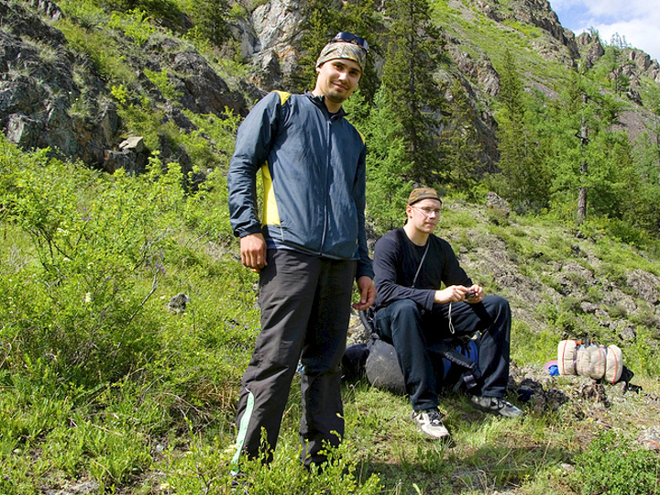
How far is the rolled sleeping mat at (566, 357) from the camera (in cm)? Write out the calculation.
Endpoints: (568, 339), (565, 375)
Actual span ≈ 34.9 cm
Span in pixels = √((568 − 565)² + (375 − 339)²) = 36 px
Focal length ≈ 470 px
Depth = focal length × actual span / span in pixels = 470 × 34.9 / 36 = 455.6 cm
